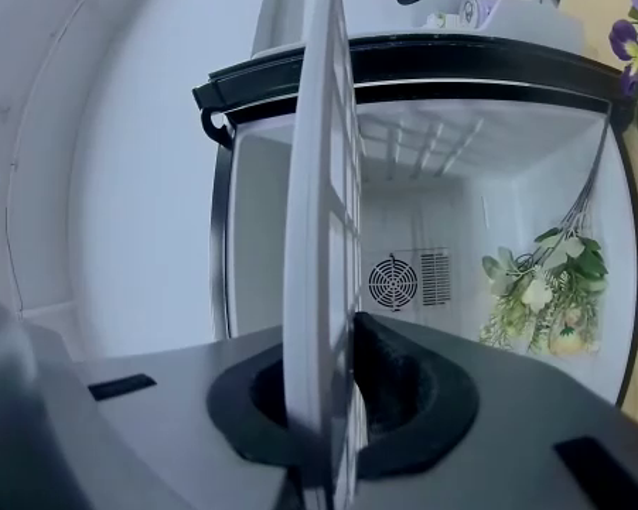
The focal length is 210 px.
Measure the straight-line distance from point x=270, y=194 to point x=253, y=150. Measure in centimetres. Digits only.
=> 5.1
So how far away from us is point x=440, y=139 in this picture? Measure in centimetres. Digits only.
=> 19.6
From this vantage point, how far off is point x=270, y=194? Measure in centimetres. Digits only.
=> 23.3
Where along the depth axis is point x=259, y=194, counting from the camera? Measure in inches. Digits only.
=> 8.7
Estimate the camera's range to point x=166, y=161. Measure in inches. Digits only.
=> 30.8
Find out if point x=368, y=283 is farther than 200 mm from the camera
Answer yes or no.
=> yes
